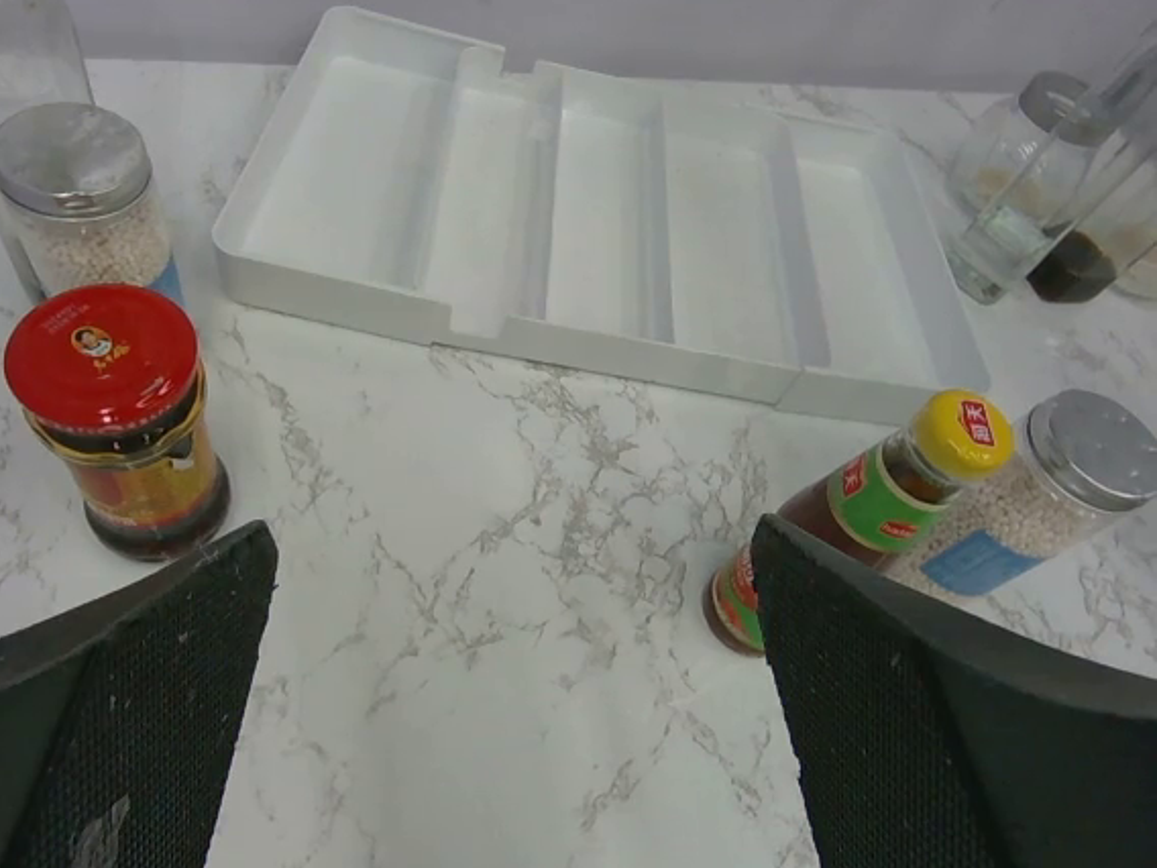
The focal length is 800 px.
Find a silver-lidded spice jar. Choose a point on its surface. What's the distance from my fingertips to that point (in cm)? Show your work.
Where the fingertips would meet: pixel (507, 530), depth ≈ 14.9 cm
Silver-lidded spice jar: pixel (72, 168), depth ≈ 31.3 cm
Ahead = object depth − fingertip depth = 31.3 − 14.9 = 16.4 cm
Right of the fingertips ≈ -17.4 cm
Down from the fingertips ≈ -12.3 cm
Distance = √(ahead² + right² + down²) = √(16.4² + (-17.4)² + (-12.3)²) = 26.9 cm
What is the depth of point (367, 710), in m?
0.371
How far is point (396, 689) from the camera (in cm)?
37.9
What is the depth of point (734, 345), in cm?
53.4
